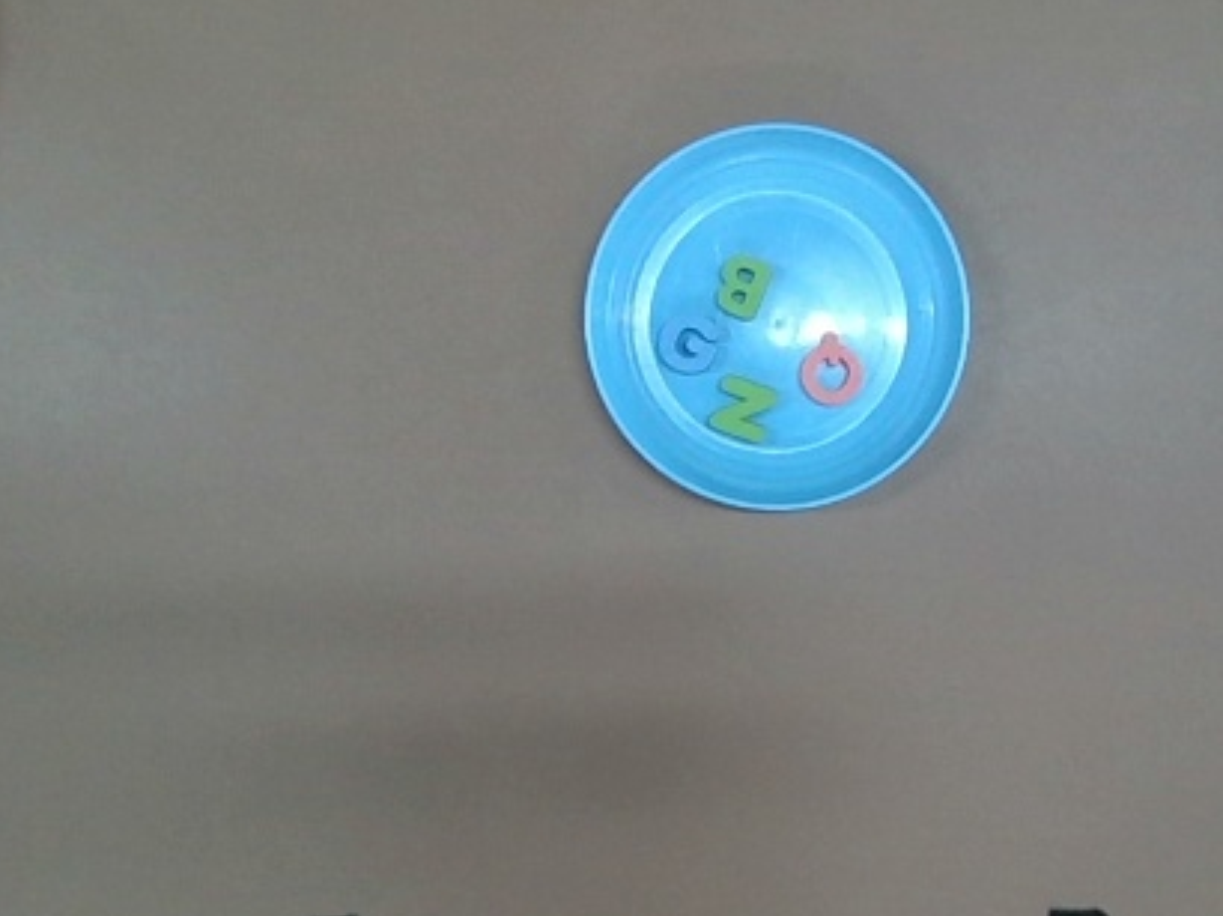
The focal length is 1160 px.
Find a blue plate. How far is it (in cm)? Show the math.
Location: (851, 210)
Opposite edges: (641, 182), (915, 456)
Apparent span = sqrt((915 - 641)**2 + (456 - 182)**2) = 387 px
Real span ~ 20.0 cm
Depth = focal length * real span / apparent span = 1160 * 20.0 / 387 = 59.9 cm
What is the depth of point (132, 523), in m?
0.631
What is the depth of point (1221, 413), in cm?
61.6
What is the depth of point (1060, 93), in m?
0.606
